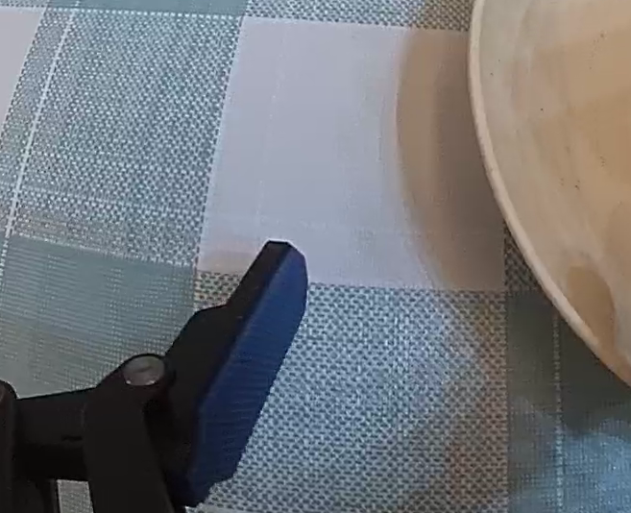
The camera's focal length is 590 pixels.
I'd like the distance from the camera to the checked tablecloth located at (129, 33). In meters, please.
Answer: about 0.179 m
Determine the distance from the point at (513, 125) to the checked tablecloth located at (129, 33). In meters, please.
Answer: about 0.125 m
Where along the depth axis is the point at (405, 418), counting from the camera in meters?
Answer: about 0.145 m
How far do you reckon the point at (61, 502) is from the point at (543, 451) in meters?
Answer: about 0.131 m
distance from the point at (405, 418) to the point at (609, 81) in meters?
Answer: about 0.114 m
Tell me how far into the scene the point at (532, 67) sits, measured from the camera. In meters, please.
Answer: about 0.150 m
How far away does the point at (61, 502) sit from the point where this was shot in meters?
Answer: about 0.147 m
